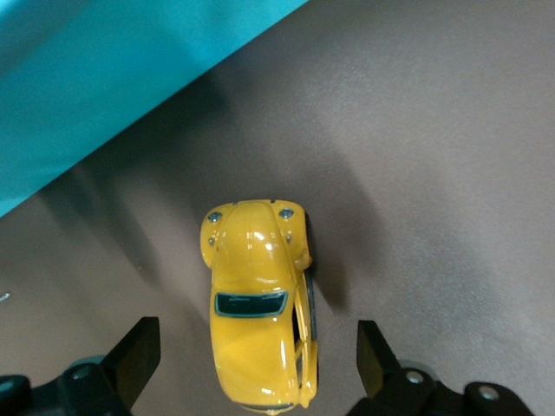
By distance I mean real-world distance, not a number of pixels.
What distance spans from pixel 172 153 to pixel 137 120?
0.90 inches

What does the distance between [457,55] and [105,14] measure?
129 mm

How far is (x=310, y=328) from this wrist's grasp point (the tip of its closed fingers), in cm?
2.7

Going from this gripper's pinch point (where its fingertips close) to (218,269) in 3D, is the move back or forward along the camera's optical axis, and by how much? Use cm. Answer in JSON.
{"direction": "back", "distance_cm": 2.3}

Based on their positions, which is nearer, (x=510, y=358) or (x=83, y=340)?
(x=510, y=358)

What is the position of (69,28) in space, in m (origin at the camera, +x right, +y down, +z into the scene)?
(-0.053, -0.047, 0.084)

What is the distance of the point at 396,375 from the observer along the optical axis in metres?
0.108

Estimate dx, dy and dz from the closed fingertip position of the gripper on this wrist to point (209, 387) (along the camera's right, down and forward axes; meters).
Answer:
(-0.030, 0.039, 0.028)

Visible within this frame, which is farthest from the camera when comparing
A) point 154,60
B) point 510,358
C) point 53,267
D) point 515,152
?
point 53,267

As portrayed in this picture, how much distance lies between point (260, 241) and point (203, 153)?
5.4cm

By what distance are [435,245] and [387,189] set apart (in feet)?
0.115

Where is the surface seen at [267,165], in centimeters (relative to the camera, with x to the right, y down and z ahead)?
(-0.6, -2.2, 15.8)

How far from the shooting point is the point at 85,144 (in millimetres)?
155

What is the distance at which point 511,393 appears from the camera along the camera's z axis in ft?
0.316

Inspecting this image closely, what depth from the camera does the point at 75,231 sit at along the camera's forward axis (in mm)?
181

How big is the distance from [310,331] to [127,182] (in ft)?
0.381

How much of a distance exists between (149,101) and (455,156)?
13.7 centimetres

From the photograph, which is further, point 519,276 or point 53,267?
point 53,267

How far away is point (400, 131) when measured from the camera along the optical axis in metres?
0.146

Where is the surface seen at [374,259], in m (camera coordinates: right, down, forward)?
(0.045, 0.023, 0.161)

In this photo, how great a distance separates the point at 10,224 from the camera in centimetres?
18.6

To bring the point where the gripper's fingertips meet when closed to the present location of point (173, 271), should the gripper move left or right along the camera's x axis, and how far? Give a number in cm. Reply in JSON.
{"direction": "left", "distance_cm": 4.7}

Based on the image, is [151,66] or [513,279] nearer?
[151,66]

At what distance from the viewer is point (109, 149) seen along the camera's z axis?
0.167 metres

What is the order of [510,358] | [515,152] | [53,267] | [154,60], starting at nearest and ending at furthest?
[154,60] < [515,152] < [510,358] < [53,267]

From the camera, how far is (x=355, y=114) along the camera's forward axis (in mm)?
147

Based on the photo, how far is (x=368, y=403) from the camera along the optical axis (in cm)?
8.6
